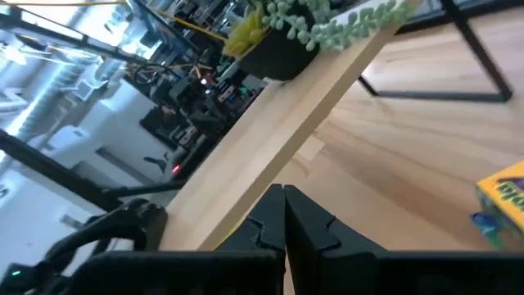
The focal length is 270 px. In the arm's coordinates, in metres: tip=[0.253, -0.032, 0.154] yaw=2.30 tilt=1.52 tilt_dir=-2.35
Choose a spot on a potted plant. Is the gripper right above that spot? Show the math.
Potted plant: pixel (284, 29)
Going straight down, the gripper lands: below the picture
Error right in the picture ≈ 0.051 m
Error up in the picture ≈ 0.197 m
Picture right, in the arm's axes = (cos(yaw), sin(yaw)) = (cos(2.30), sin(2.30)) = (-0.666, 0.746)
Picture up, in the arm's axes = (-sin(yaw), cos(yaw)) = (-0.746, -0.666)
Move = error right × picture right + error up × picture up = 0.051 × (-0.666, 0.746) + 0.197 × (-0.746, -0.666) = (-0.181, -0.093) m
Goal = tip + move = (0.253, -0.032) + (-0.181, -0.093) = (0.072, -0.125) m
Length of the move = √((-0.181)² + (-0.093)²) = 0.203 m
Lined up (within 0.02 m)? 0.203 ≥ 0.02, so no
